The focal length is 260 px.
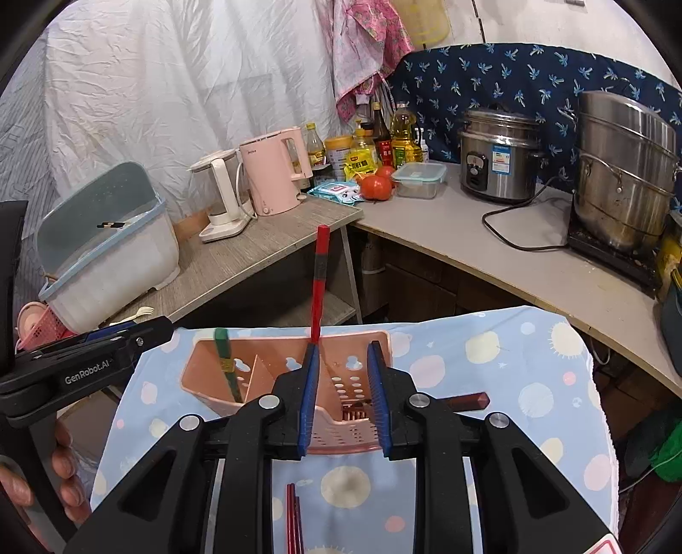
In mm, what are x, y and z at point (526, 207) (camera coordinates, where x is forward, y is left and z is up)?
(597, -521, 225)

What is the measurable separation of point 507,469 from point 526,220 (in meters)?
0.69

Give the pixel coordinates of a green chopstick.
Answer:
[225,362]

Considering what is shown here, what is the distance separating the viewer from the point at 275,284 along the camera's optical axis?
1.03 m

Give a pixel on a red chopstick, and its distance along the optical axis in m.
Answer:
(319, 281), 0.194 m

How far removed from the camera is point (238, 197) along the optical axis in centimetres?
61.4

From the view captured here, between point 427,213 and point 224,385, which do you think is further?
point 427,213

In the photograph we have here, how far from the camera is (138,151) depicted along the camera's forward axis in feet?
1.68

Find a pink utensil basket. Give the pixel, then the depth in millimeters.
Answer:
[255, 370], 231 millimeters

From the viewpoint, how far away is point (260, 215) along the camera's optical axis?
2.416 feet

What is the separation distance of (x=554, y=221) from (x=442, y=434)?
0.74 m

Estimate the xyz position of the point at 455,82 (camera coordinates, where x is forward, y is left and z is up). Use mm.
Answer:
(706, -423, 766)

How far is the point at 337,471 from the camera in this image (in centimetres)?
24.2

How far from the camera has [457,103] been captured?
0.77 m

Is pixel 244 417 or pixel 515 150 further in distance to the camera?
pixel 515 150

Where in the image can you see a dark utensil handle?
(466, 401)

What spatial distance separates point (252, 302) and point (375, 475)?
84.6 cm

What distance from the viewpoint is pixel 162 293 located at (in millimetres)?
503

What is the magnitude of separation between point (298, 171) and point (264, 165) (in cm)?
10.5

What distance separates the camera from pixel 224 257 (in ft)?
1.89

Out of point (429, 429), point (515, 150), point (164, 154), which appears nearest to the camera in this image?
point (429, 429)
